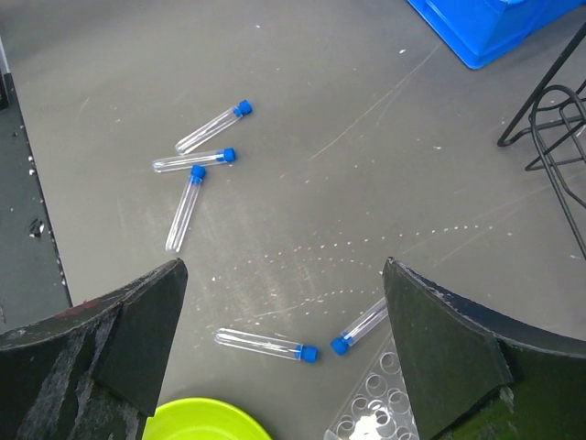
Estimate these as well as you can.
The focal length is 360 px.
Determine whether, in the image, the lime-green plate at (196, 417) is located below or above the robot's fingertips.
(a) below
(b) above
(a)
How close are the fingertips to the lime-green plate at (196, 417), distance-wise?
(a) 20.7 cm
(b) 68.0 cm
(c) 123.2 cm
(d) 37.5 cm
(a)
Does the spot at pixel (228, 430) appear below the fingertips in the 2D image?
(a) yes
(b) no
(a)
